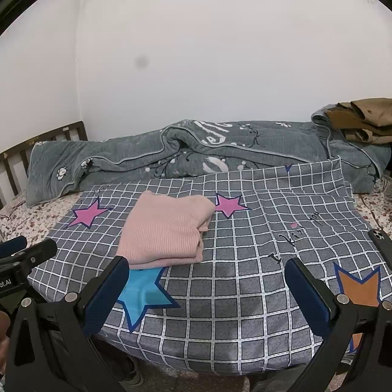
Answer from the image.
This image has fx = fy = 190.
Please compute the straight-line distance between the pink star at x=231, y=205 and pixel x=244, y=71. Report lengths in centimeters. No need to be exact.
About 75cm
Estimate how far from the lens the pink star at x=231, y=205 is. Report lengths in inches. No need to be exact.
About 21in
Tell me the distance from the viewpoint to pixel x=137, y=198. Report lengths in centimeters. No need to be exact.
About 62cm
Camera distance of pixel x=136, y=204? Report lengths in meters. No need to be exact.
About 0.48m
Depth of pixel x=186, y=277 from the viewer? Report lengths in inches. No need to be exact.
About 12in
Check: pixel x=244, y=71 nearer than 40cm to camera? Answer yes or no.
No
